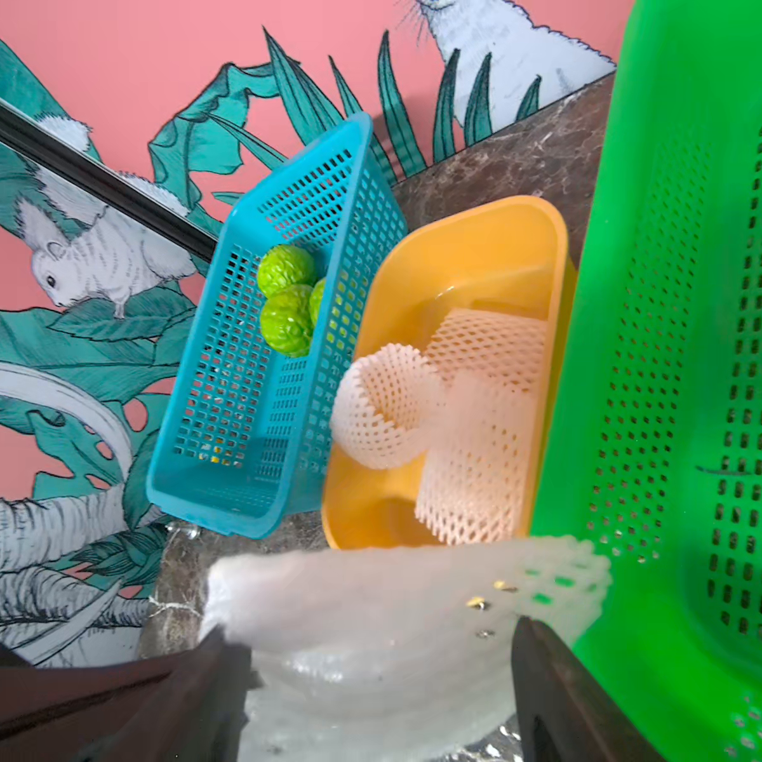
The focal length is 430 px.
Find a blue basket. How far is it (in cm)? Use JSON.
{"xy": [245, 437], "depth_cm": 52.5}
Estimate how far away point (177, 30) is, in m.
0.415
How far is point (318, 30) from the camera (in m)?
0.389
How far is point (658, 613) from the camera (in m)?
0.199
